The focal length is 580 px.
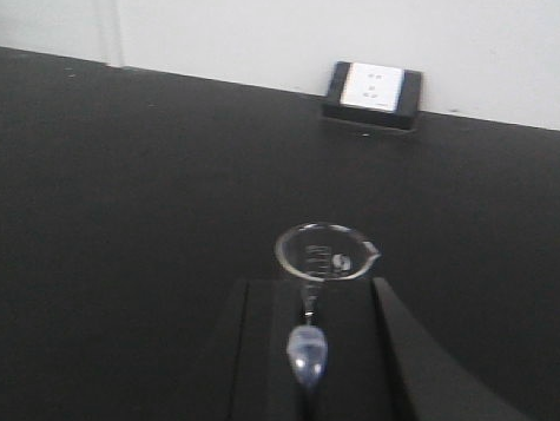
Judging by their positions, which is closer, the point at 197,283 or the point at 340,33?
the point at 197,283

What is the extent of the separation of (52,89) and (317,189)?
21.11 inches

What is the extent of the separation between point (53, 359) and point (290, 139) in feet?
1.51

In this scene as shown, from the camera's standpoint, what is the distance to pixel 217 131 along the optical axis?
2.837ft

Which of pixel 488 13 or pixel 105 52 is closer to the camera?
pixel 488 13

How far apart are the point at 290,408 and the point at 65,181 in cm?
70.8

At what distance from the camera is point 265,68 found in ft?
3.27

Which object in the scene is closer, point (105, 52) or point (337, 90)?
point (337, 90)

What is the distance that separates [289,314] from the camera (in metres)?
0.11

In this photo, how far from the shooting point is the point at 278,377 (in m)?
0.09

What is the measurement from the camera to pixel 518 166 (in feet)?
2.58

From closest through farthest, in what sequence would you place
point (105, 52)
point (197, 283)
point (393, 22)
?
point (197, 283) → point (393, 22) → point (105, 52)

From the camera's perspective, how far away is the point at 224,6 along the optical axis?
96.0cm

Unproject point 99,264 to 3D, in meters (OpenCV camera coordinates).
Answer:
(-0.180, 0.053, 0.599)

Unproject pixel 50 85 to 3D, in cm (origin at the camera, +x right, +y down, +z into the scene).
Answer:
(-39.1, -21.4, 100.5)

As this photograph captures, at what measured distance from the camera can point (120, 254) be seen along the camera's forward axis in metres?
0.61

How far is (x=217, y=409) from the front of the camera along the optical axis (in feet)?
0.28

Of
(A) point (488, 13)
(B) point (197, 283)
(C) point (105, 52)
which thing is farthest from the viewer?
(C) point (105, 52)

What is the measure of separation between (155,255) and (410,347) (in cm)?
54.1

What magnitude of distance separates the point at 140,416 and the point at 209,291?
14.7 centimetres

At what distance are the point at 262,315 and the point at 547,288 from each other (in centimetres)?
54.5

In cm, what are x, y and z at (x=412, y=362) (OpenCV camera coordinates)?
(2.0, 2.3, 9.0)

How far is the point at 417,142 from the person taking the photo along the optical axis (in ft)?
2.77
